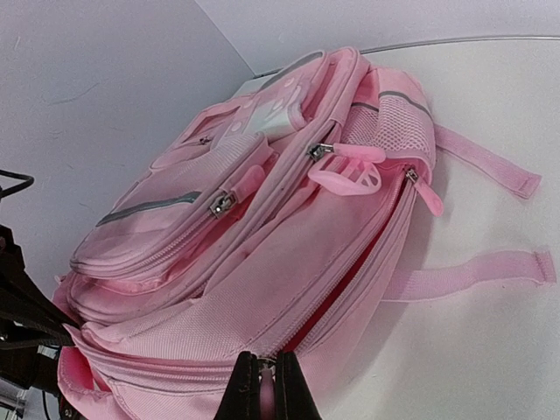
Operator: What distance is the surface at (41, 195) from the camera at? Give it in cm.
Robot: It's roughly 47.8cm from the lens.
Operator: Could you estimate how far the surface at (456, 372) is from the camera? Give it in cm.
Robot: 15.3cm, roughly.
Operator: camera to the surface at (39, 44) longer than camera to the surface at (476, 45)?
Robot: Yes.
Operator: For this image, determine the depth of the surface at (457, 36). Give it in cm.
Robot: Close to 36.7cm.
